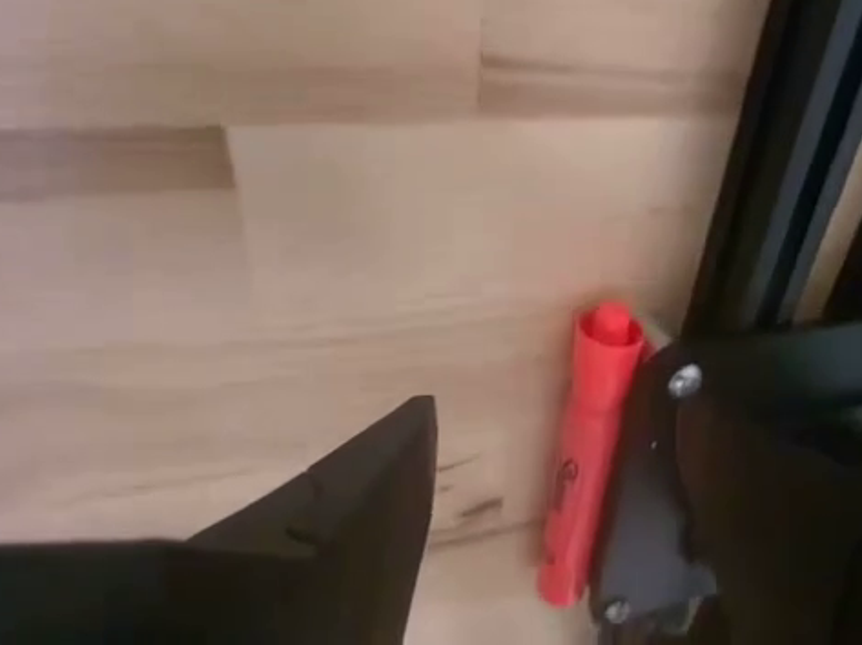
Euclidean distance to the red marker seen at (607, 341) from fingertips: 5.4 cm
